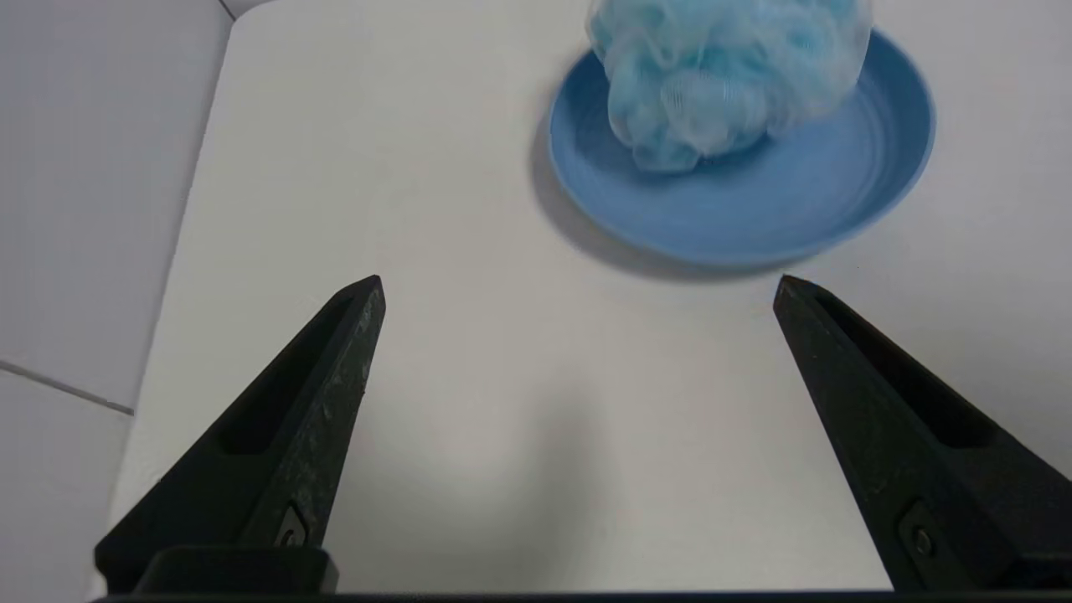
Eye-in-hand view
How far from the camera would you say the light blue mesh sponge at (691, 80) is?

0.254 meters

